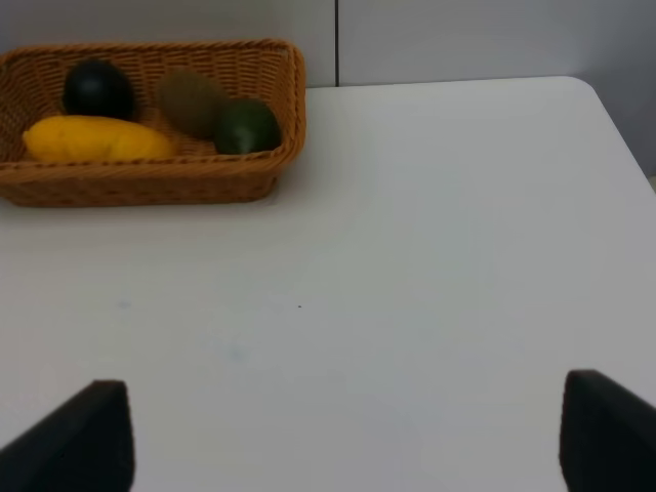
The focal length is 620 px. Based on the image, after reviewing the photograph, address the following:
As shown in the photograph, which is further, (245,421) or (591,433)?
(245,421)

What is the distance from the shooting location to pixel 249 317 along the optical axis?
0.433m

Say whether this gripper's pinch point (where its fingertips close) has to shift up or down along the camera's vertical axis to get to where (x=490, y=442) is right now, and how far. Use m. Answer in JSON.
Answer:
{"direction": "down", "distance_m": 0.081}

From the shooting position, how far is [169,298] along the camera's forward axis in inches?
17.63

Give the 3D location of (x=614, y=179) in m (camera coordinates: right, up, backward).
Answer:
(0.240, 0.058, -0.521)

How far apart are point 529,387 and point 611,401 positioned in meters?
0.301

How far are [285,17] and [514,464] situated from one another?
1.453ft

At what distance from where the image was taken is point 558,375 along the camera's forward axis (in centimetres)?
39.1

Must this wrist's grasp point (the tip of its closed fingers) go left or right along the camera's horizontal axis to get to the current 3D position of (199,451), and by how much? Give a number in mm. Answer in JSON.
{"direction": "left", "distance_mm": 80}

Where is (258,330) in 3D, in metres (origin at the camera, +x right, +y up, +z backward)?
(-0.047, -0.056, -0.424)

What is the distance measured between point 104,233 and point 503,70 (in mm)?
418

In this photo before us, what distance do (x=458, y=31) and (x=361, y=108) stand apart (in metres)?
0.118

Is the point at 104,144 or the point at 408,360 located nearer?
the point at 408,360

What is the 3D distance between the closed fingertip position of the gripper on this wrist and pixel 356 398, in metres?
0.273

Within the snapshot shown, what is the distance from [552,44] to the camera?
614 millimetres

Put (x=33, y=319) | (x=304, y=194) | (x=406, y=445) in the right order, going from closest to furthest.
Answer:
(x=406, y=445) < (x=33, y=319) < (x=304, y=194)

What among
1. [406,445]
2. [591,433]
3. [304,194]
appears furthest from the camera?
[304,194]

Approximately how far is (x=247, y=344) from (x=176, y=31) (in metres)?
0.348

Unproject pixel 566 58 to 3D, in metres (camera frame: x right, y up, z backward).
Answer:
(0.240, 0.191, -0.626)

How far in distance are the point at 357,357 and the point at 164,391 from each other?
0.410 ft

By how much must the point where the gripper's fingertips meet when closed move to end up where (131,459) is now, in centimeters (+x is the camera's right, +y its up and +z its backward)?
(-4.3, -1.1, -0.3)

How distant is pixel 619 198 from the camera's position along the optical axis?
1.655 feet

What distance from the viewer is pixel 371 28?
59.7 centimetres

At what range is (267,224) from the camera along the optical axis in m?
0.498

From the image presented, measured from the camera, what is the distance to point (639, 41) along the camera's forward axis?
0.615 m

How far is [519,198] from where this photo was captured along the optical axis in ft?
1.670
